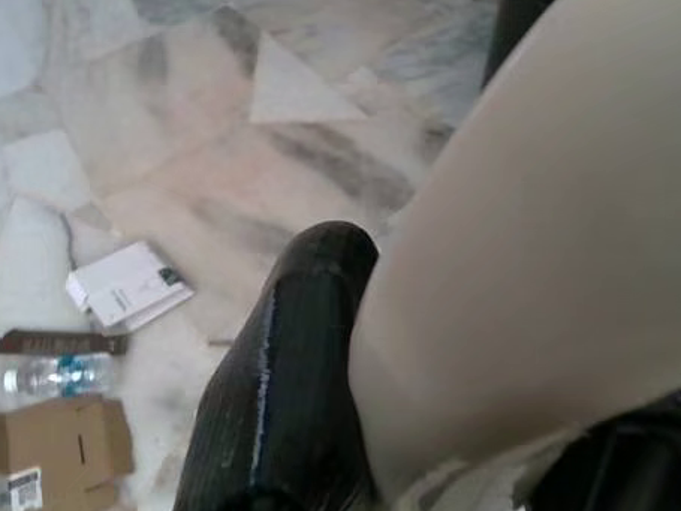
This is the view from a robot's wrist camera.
How far is the cream dustpan handle located at [597, 222] from where the picture was taken? Round it.
Answer:
6 cm, roughly.
From where this photo was taken, how far away is the point at [503, 304]? Round it.
Answer:
7 cm, roughly.
how far apart the point at [626, 375] and the point at [562, 234]
Round it.
Answer:
2 cm
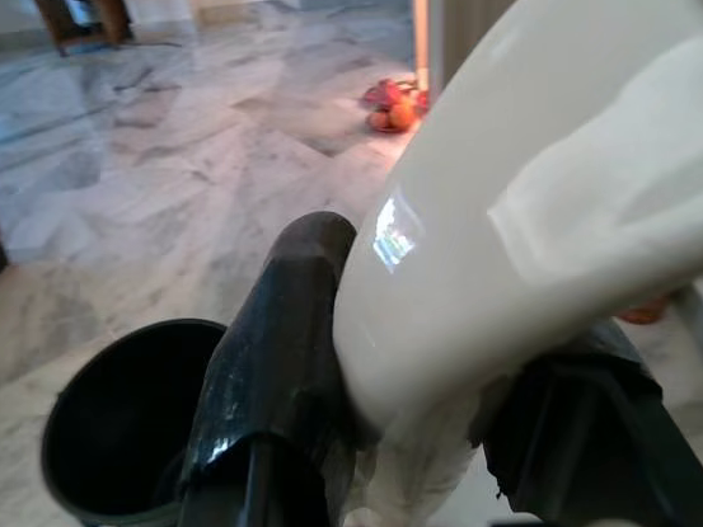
How far is the dustpan handle located at [548, 193] from where the picture was taken? Round it.
Answer:
5 cm, roughly.
From where this photo was taken, how far away is the point at [556, 36]? Round it.
Answer:
5 cm, roughly.
how far apart the dustpan handle located at [548, 193] and the point at [347, 339]
Round it.
Answer:
3 cm
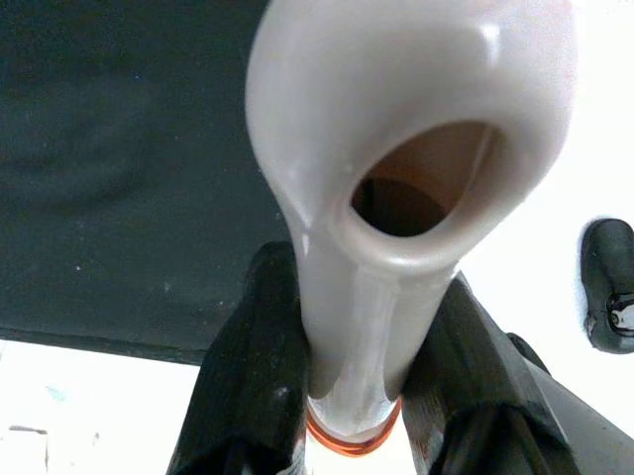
How far is the point at [450, 331] from where the picture was taken? Round it.
Answer:
6 cm, roughly.
From where this photo was taken, how far away is the point at [315, 307]? Round it.
Answer:
6 cm, roughly.
how far apart the point at [345, 434] and the point at [79, 441]
Round it.
Answer:
90 cm
